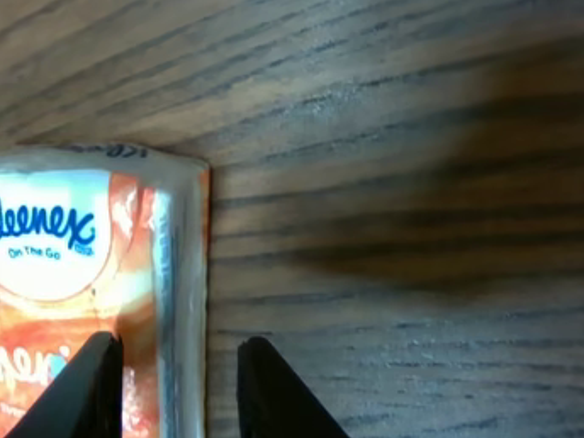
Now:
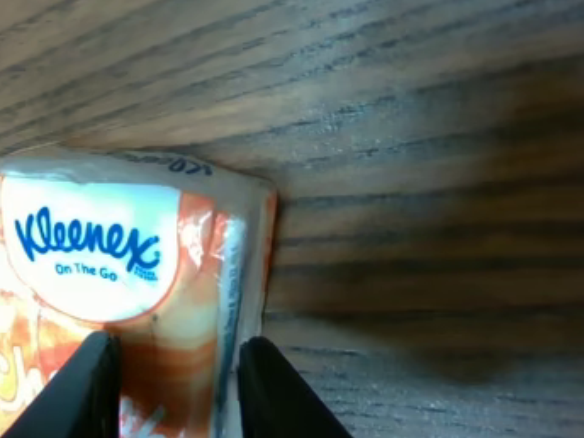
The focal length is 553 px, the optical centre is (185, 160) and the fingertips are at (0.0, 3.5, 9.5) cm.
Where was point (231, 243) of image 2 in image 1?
[159, 214]
